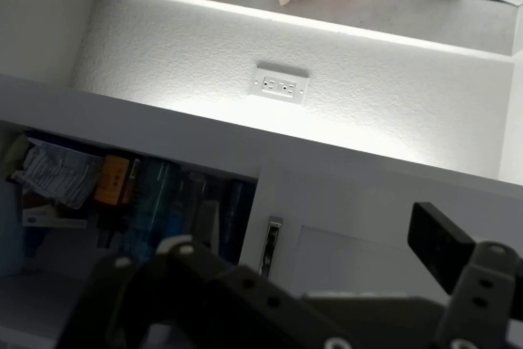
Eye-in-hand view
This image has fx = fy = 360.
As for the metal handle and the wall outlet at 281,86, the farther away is the wall outlet.
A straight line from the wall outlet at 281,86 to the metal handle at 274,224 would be 0.469 metres long.
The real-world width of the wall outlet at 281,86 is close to 0.059 metres.
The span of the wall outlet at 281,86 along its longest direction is 0.112 metres.
